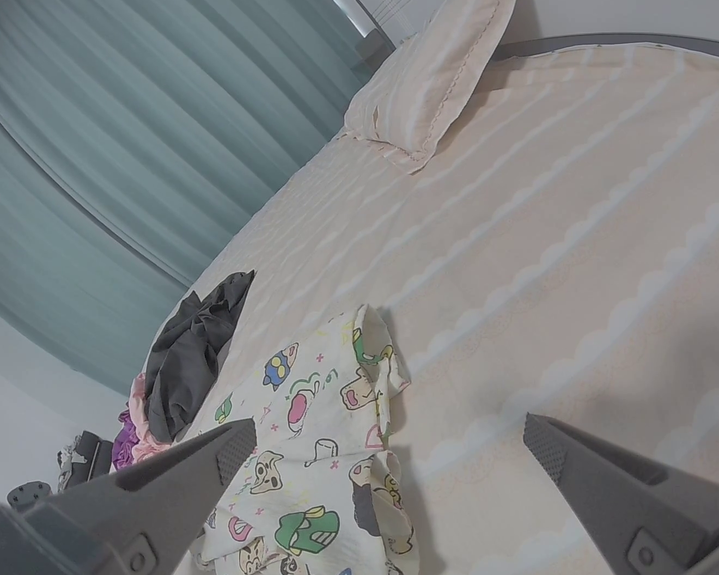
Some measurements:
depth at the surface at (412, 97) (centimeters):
42.0
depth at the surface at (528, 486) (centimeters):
11.9
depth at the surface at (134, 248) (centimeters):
149.0
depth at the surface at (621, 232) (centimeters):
15.4
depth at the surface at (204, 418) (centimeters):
42.6
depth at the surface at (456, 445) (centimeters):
16.1
